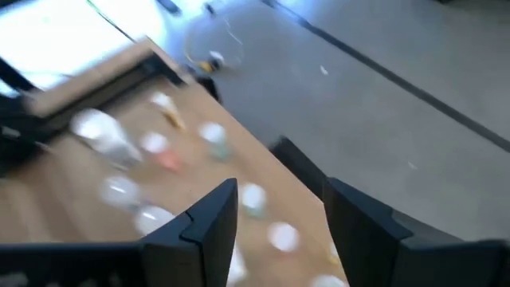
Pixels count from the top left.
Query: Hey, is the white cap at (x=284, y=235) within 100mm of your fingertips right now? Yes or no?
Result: no
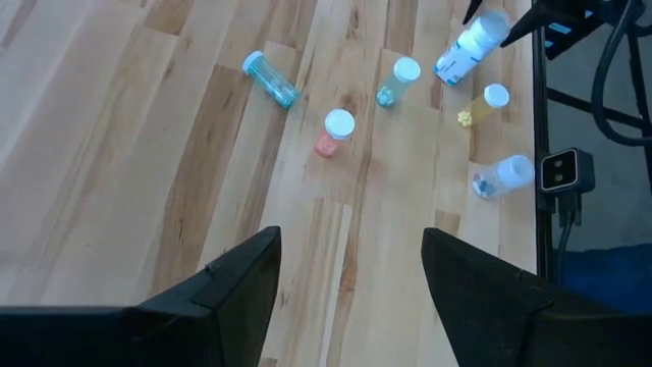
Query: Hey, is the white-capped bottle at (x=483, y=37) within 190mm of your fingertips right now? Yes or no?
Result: no
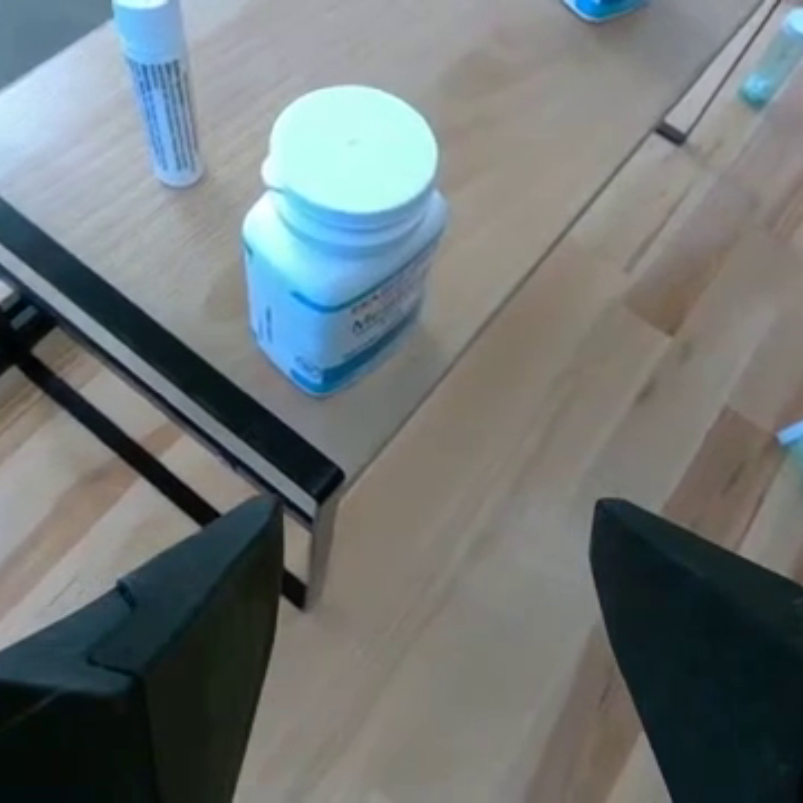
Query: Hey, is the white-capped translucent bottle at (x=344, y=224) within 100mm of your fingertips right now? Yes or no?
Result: yes
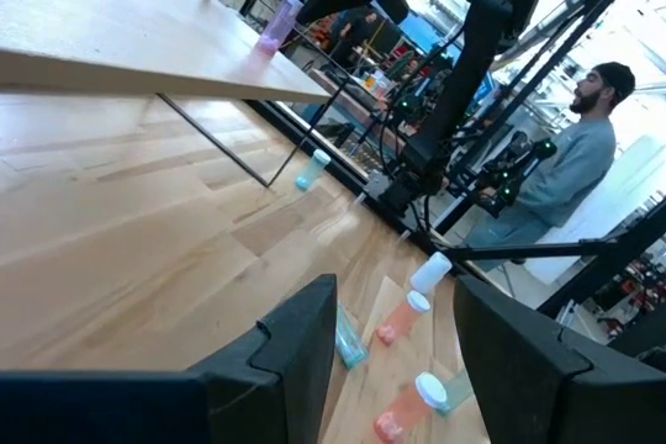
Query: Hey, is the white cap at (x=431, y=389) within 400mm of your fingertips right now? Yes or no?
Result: yes
